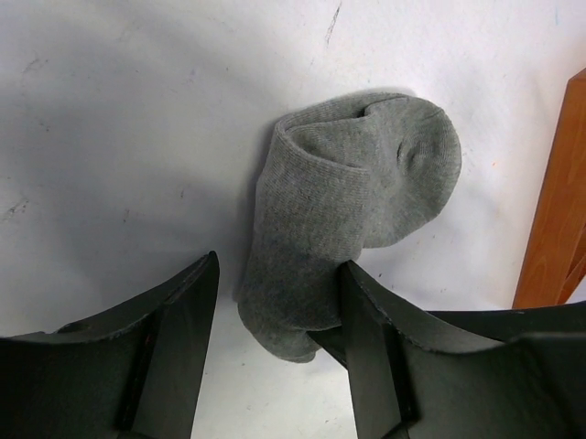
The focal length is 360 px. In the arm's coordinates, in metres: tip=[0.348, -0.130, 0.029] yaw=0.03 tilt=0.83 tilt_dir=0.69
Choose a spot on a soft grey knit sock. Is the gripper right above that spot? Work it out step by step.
Soft grey knit sock: pixel (389, 142)
Spot straight below the gripper: (277, 264)
Offset right in the image ≈ 0.072 m
Offset up in the image ≈ 0.043 m
Image right, in the arm's axes = (cos(yaw), sin(yaw)) = (cos(0.03), sin(0.03)) = (1.000, 0.030)
Image up, in the arm's axes = (-sin(yaw), cos(yaw)) = (-0.030, 1.000)
Move = offset right · image right + offset up · image up = 0.072 · (1.000, 0.030) + 0.043 · (-0.030, 1.000) = (0.071, 0.045) m
Goal = tip + move = (0.348, -0.130) + (0.071, 0.045) = (0.419, -0.085) m
Length of the move = √(0.071² + 0.045²) = 0.084 m
Lined up (within 0.02 m)? 0.084 ≥ 0.02, so no
